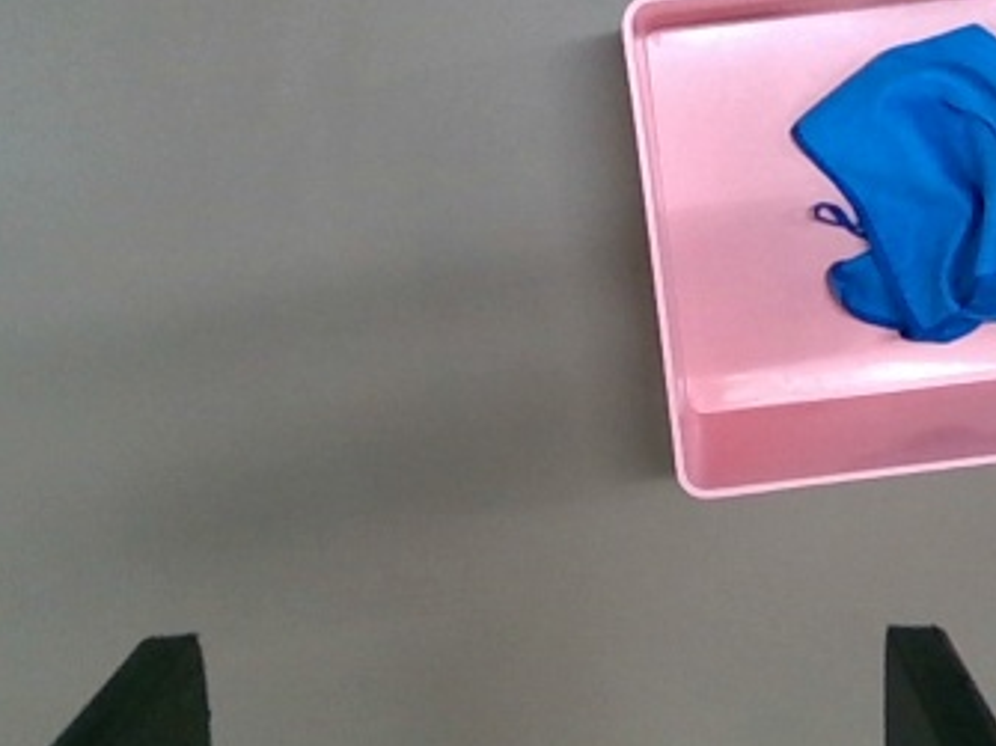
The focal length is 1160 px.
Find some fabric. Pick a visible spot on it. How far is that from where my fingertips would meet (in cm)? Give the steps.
Where the fingertips would meet: pixel (547, 652), depth ~ 16.4 cm
Fabric: pixel (929, 141), depth ~ 60.4 cm
Forward = object depth - fingertip depth = 60.4 - 16.4 = 44.0 cm
Right of the fingertips ~ 17.1 cm
Down from the fingertips ~ -10.8 cm
Distance = sqrt(forward**2 + right**2 + down**2) = sqrt(44.0**2 + 17.1**2 + (-10.8)**2) = 48.4 cm
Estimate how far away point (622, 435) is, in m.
0.65
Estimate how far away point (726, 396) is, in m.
0.65
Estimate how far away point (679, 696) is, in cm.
67.8
